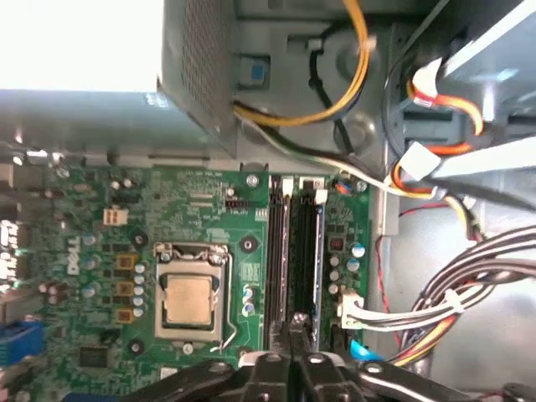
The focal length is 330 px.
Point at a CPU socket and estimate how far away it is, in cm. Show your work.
Pixel: (190, 297)
Edge pixels: (193, 243), (193, 341)
Size in pixels = 341 - 243 = 98 px
Real size ≈ 6.6 cm
Depth = focal length * real size / size in pixels = 330 * 6.6 / 98 = 22.2 cm
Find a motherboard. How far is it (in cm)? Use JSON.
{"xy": [162, 270], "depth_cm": 22.3}
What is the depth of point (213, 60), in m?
0.150
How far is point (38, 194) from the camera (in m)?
0.220
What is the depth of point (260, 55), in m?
0.235
